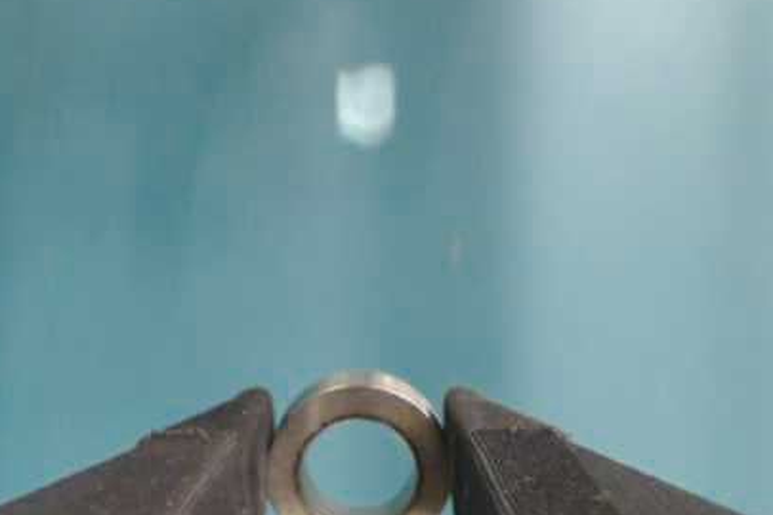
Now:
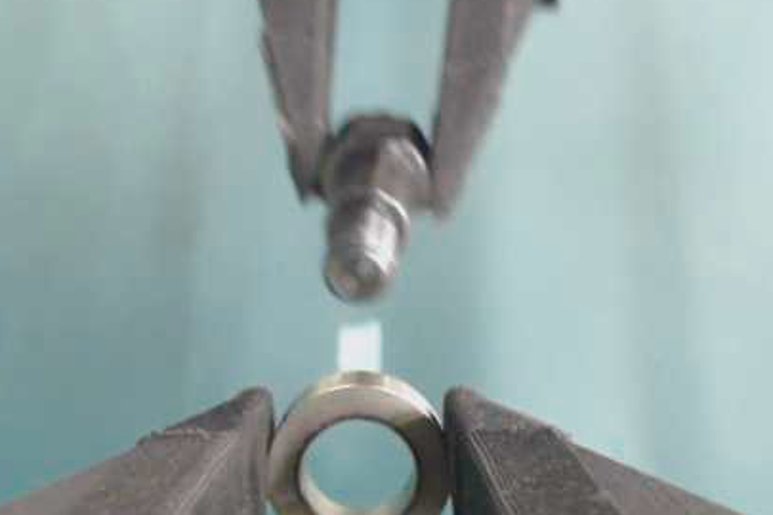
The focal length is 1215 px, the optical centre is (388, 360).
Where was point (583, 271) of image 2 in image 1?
out of view
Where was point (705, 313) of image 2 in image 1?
out of view
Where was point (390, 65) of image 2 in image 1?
out of view
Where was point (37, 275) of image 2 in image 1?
out of view
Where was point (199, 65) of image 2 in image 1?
out of view
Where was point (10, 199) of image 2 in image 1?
out of view
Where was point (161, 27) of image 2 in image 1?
out of view
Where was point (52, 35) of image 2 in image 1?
out of view
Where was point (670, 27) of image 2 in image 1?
out of view
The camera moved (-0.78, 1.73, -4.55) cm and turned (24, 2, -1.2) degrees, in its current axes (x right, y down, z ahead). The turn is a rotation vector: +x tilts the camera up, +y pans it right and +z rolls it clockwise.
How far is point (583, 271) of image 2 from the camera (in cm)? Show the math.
In image 1: out of view, so can't triangulate
Depth ≈ 34.4 cm
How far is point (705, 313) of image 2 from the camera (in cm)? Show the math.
In image 1: out of view, so can't triangulate
Depth ≈ 33.9 cm
